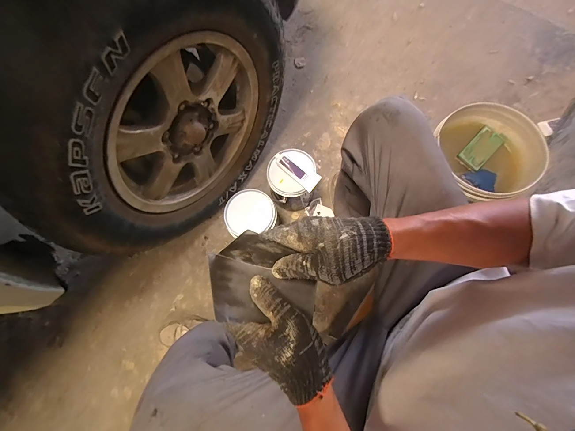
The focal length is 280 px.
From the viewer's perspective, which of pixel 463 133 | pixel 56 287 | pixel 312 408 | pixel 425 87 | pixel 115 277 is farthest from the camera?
pixel 425 87

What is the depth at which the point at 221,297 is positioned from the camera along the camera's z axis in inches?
11.39

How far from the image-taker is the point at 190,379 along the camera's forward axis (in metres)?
0.41

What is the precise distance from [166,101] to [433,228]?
515mm

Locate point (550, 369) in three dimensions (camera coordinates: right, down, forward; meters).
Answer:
(0.210, 0.124, 0.221)

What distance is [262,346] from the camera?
272 mm

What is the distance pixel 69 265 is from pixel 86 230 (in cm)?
56.1

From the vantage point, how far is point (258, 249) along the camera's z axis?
29.2 cm

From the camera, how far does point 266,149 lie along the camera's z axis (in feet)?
3.30

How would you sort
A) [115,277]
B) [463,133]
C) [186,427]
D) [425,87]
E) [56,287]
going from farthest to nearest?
1. [425,87]
2. [115,277]
3. [463,133]
4. [56,287]
5. [186,427]

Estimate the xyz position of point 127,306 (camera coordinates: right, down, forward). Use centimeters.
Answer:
(-51.3, 29.2, 88.2)

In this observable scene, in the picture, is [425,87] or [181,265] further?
[425,87]

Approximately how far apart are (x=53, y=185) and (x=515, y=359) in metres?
0.60

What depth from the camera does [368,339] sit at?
428 millimetres

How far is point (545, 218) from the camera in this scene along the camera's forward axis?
29.8 cm

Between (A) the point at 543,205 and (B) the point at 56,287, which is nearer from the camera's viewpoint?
(A) the point at 543,205

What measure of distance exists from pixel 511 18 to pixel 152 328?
1.76 m

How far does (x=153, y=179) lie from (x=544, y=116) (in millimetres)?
1278

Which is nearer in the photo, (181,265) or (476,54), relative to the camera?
(181,265)

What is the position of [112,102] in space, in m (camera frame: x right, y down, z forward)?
(-0.264, -0.171, 0.415)

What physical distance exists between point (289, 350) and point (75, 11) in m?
0.44

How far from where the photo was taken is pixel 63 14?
12.25 inches

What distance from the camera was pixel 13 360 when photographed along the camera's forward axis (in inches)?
32.93
